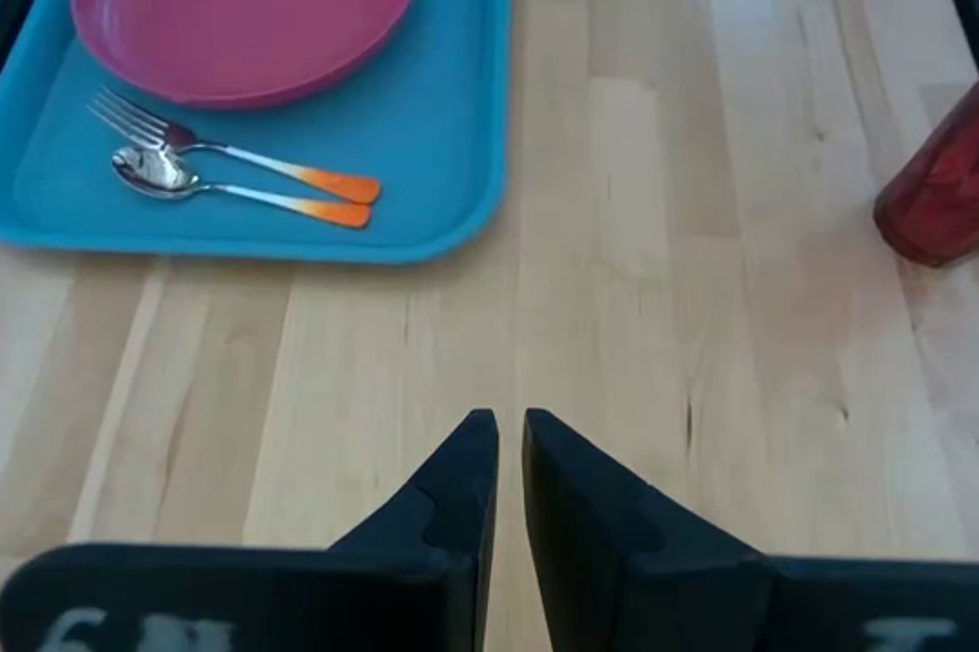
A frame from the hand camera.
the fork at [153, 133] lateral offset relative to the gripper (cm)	left by 21.9
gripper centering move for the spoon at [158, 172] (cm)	left by 20.1, up by 2.3
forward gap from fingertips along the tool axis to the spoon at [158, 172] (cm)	29.4
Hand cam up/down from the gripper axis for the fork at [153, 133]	up
